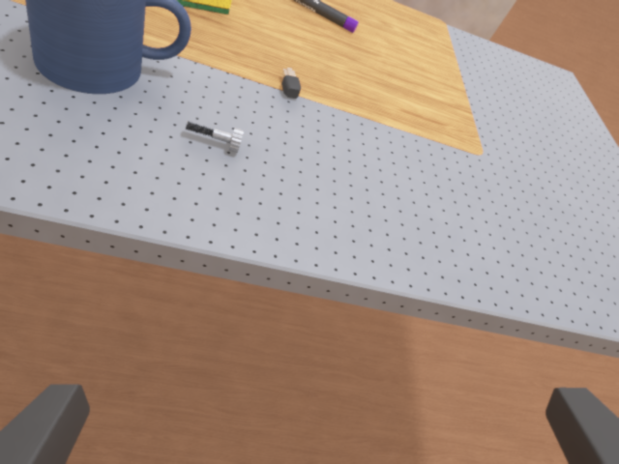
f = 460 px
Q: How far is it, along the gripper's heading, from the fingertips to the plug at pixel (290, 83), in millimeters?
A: 385mm
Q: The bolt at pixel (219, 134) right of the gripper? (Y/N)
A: N
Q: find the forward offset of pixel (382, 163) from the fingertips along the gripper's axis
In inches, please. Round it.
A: 13in
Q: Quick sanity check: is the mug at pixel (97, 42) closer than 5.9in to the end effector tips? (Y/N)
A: N
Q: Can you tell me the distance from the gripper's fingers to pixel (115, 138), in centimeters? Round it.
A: 31cm
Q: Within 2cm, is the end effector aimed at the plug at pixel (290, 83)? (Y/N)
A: N
